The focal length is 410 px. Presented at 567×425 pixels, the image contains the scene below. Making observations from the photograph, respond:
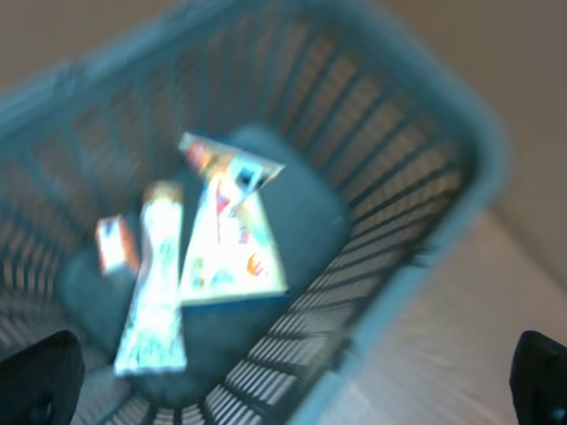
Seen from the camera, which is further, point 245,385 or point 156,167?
point 156,167

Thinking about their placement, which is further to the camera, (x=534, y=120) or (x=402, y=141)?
(x=534, y=120)

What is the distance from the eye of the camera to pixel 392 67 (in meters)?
0.400

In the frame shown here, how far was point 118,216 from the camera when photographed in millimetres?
507

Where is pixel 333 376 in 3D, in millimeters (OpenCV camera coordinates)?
(34, 109, 272)

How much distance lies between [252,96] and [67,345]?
1.570 ft

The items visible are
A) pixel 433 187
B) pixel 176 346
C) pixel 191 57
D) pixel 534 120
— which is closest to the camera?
pixel 191 57

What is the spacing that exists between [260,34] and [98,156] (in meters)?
0.208

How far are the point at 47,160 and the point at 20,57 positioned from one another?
1.148 ft

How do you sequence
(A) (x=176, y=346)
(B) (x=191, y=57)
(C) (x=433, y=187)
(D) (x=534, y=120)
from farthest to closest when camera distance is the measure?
1. (D) (x=534, y=120)
2. (A) (x=176, y=346)
3. (C) (x=433, y=187)
4. (B) (x=191, y=57)

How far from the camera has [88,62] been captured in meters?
0.305

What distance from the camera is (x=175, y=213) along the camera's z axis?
489mm

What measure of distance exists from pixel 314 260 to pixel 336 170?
12.8 cm

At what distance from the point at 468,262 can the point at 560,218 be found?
15.0 centimetres

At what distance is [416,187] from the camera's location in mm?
452

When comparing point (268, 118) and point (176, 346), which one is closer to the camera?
point (176, 346)

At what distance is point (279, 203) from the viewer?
0.575 meters

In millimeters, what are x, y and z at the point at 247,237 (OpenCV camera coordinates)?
(-45, 30, 507)

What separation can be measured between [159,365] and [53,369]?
0.408 m

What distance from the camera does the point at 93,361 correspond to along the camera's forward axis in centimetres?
41.9

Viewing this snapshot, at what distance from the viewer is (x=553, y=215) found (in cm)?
61.8

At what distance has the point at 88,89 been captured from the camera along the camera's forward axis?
31.1 cm

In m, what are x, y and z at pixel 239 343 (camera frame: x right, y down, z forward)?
(-0.054, 0.160, 0.499)
